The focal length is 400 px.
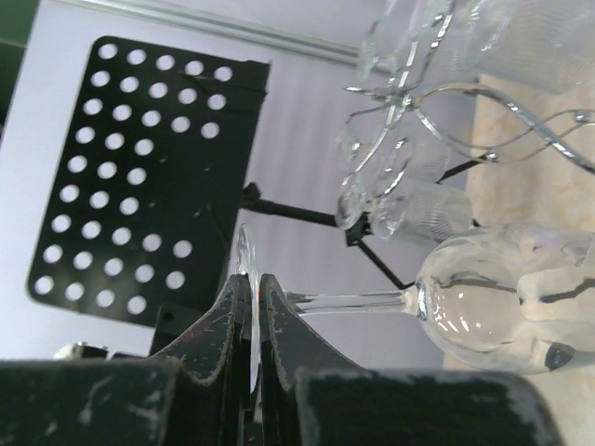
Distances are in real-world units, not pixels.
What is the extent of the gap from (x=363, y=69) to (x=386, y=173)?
205 millimetres

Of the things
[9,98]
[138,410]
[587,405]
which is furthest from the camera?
[9,98]

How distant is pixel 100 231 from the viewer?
52.9cm

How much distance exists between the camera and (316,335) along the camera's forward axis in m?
0.088

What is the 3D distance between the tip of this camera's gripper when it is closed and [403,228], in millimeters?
256

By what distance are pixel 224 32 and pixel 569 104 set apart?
0.631m

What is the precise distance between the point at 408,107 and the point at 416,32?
0.086 metres

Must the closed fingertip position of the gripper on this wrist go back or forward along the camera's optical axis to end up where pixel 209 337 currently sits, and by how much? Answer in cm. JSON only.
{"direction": "back", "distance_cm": 6.3}

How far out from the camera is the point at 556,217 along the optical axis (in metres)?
0.595

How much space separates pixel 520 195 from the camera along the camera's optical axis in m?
0.677

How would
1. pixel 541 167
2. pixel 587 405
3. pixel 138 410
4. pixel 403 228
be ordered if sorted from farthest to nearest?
pixel 541 167 > pixel 587 405 > pixel 403 228 > pixel 138 410

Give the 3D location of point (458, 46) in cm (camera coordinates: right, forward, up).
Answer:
(10.9, 28.3, 12.0)

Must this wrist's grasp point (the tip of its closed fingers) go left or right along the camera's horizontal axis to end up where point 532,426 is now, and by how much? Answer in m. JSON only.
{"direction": "right", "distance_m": 0.034}

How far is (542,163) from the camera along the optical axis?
64.1 cm

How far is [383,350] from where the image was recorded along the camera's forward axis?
2.695ft

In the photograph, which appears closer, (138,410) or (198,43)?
(138,410)

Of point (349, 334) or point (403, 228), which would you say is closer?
point (403, 228)

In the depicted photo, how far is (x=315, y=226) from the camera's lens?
2.709 feet

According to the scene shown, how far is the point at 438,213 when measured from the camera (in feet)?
1.250

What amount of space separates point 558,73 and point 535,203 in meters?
0.414

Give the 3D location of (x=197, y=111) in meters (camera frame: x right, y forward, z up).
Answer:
(-0.143, 0.563, 0.158)

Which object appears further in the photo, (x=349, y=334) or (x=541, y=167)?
(x=349, y=334)

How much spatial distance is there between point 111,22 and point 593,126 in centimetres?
86.5

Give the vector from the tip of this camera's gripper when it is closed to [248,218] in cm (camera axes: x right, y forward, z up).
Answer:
(-8.4, 65.9, 3.0)

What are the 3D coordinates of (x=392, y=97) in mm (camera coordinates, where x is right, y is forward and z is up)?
(85, 371, 114)

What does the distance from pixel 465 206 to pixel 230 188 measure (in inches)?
11.80

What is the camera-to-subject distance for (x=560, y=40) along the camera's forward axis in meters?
0.264
